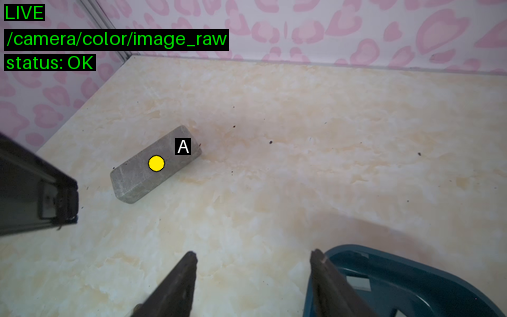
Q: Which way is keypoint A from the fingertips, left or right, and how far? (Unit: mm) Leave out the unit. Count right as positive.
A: -169
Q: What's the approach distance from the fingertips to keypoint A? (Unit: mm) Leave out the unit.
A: 224
